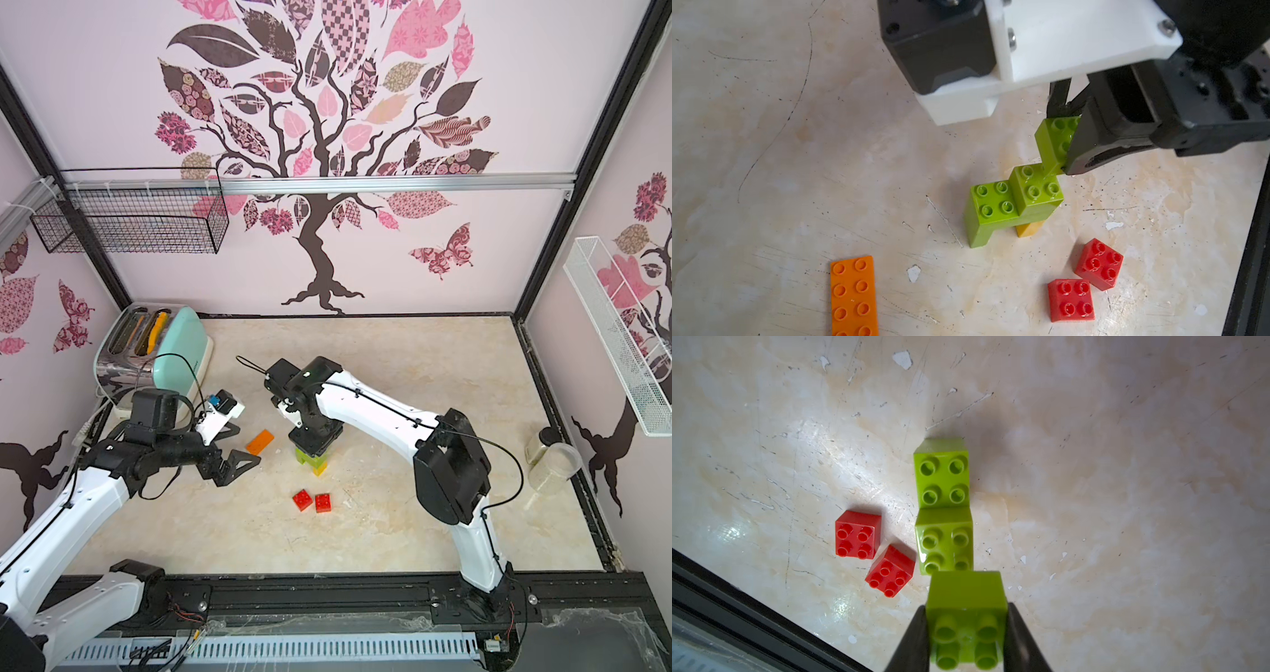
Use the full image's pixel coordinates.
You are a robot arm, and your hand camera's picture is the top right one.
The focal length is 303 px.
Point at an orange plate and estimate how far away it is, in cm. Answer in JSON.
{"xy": [854, 303], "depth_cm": 23.2}
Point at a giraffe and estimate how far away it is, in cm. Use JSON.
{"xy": [1013, 203], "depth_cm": 23.5}
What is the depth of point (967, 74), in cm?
10.2
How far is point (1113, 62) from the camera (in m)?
0.100
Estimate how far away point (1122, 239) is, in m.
0.309
